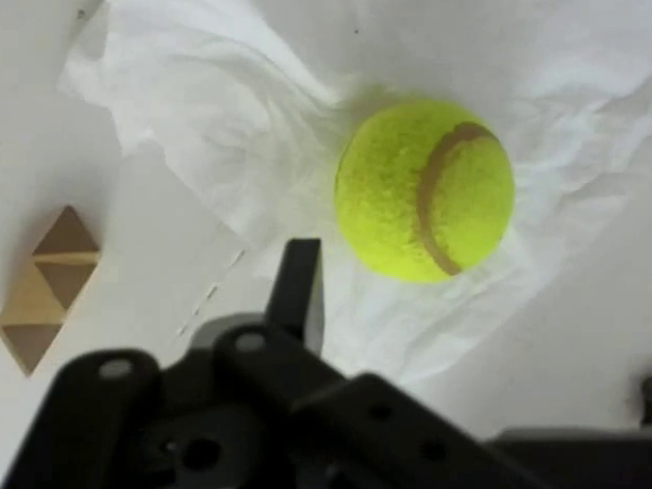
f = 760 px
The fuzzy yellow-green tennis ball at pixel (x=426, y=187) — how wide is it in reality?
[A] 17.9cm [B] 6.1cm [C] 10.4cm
B
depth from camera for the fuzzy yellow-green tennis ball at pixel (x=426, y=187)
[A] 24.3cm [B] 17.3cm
A
